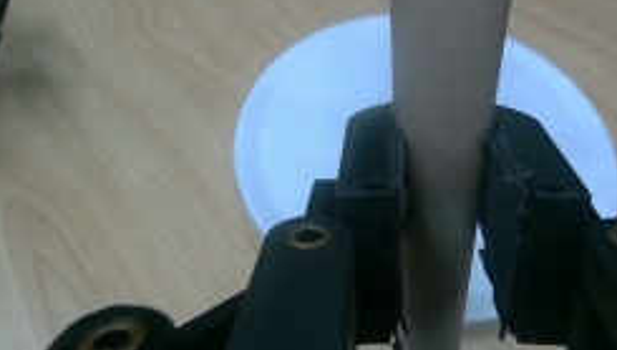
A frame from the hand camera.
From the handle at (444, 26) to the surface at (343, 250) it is 34 mm.
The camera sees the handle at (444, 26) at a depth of 74 mm.
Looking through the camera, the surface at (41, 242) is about 280 mm away.
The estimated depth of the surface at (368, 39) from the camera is 342 mm.
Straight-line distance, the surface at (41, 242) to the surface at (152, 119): 85 mm.
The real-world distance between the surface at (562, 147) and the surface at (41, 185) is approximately 276 mm.
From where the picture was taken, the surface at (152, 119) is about 324 mm away.
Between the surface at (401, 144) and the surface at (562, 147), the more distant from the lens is the surface at (562, 147).
